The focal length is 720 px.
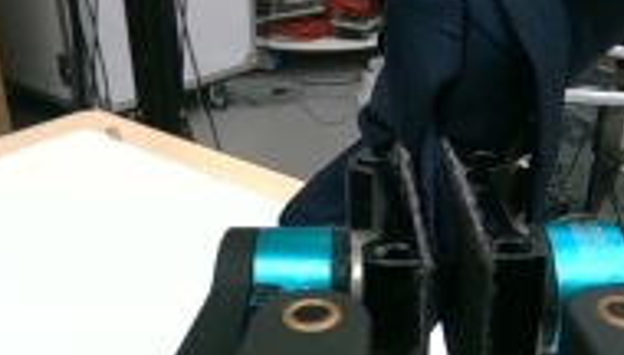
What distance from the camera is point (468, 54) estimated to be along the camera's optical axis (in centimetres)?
10.9

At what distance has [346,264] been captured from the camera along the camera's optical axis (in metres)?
0.09

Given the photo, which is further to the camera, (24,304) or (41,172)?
(41,172)

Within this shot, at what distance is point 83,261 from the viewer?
1.665ft

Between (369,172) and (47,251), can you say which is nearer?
(369,172)

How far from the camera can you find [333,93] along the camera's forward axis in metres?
2.79

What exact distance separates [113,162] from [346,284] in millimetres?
600

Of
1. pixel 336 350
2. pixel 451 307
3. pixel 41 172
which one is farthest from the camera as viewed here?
pixel 41 172

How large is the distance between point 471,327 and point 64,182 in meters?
0.59

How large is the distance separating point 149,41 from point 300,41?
4.924 feet

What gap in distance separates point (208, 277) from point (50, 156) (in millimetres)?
274

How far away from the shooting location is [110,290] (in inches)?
18.62

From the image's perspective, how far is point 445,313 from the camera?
0.10 meters

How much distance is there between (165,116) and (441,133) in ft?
4.92

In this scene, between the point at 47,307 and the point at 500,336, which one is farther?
the point at 47,307

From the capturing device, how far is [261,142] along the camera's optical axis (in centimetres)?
237.0

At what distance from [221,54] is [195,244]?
220.4cm

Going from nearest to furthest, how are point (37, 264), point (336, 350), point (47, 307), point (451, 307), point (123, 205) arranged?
point (336, 350) < point (451, 307) < point (47, 307) < point (37, 264) < point (123, 205)

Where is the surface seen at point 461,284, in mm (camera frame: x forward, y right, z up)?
(90, 19, -14)

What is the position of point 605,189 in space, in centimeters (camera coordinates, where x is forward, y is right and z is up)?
(181.8, 76.5, -3.0)

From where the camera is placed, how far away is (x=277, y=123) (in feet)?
8.28

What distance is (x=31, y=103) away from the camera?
2.41 m

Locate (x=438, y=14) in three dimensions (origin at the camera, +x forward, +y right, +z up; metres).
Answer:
(0.108, 0.019, 0.025)
